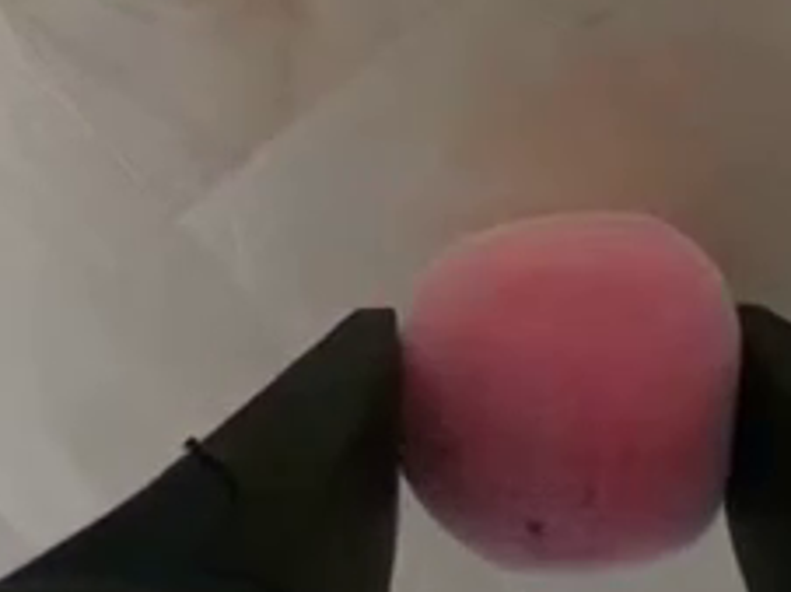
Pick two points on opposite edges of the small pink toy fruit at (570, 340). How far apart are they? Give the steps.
Physical span ≈ 3.0 cm
Opposite edges: (570, 211), (570, 569)
Apparent span = 569 - 211 = 358 px
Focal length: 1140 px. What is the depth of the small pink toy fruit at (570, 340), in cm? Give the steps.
Depth = focal length × physical span / apparent span = 1140 × 3.0 / 358 = 9.6 cm
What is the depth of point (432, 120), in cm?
11.3
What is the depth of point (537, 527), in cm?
9.3
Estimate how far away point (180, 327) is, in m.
0.126
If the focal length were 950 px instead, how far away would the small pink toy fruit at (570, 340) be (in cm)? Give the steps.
Depth = focal length × physical span / apparent span = 950 × 3.0 / 358 = 8.0 cm
